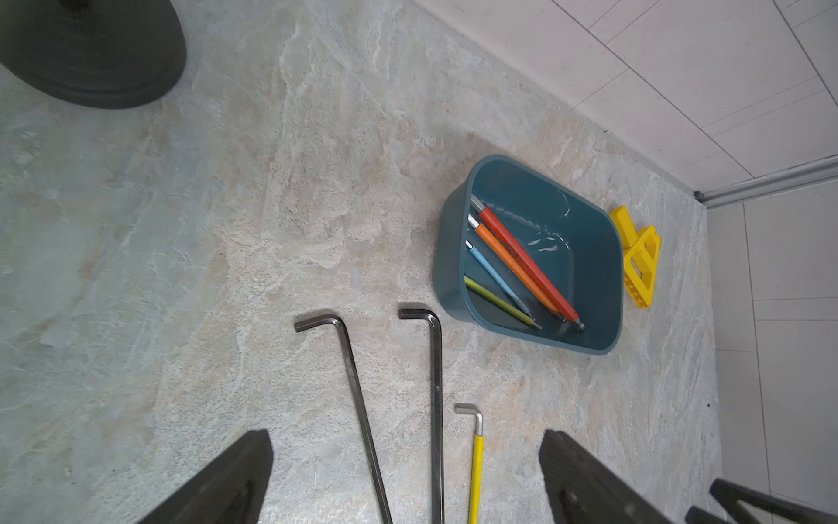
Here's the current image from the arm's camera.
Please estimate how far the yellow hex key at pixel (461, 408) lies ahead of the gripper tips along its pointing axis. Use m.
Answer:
0.150 metres
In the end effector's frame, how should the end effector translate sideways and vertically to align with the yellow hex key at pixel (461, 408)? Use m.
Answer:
right by 0.056 metres, then down by 0.165 metres
